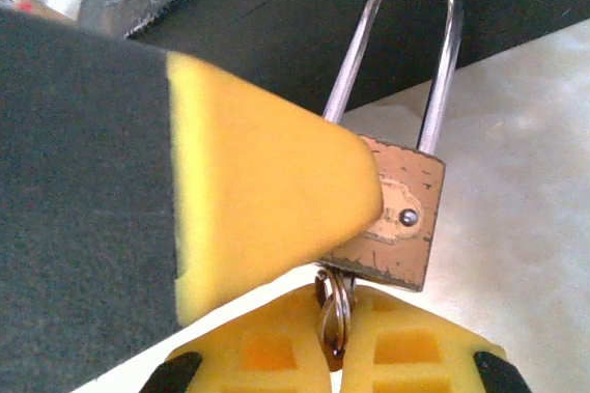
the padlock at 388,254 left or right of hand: right
